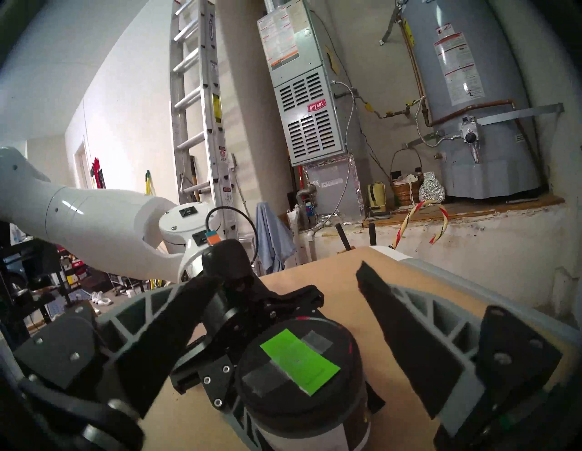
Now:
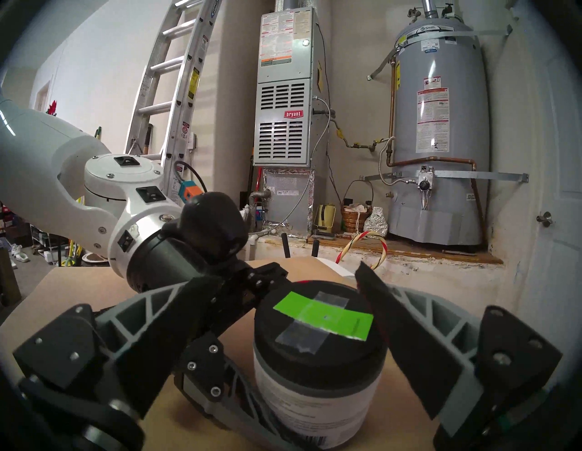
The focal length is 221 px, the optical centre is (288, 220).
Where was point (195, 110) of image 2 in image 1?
[226, 132]
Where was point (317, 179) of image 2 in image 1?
[357, 161]
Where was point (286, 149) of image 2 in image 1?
[318, 142]
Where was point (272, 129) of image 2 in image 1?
[300, 127]
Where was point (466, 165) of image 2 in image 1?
[506, 106]
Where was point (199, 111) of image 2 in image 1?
[230, 131]
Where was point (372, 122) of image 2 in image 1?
[398, 85]
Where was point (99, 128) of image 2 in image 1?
[147, 172]
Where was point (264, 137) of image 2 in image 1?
[295, 136]
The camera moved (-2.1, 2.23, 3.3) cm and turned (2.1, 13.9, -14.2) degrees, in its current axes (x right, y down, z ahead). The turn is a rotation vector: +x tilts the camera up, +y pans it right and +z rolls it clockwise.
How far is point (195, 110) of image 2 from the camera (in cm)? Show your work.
Match in image 1: (226, 132)
Lens distortion: small
Corrected for the turn = (226, 132) rotated by (-2.1, -13.9, 14.2) degrees = (190, 113)
Shift in x = 190 − 195 = -5 px, too small to triangulate
Depth by eye ≈ 142.4 cm
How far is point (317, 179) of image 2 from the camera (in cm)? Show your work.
Match in image 1: (357, 161)
Lens distortion: small
Corrected for the turn = (357, 161) rotated by (-2.1, -13.9, 14.2) degrees = (312, 183)
Shift in x = 312 − 317 = -5 px, too small to triangulate
Depth by eye ≈ 151.2 cm
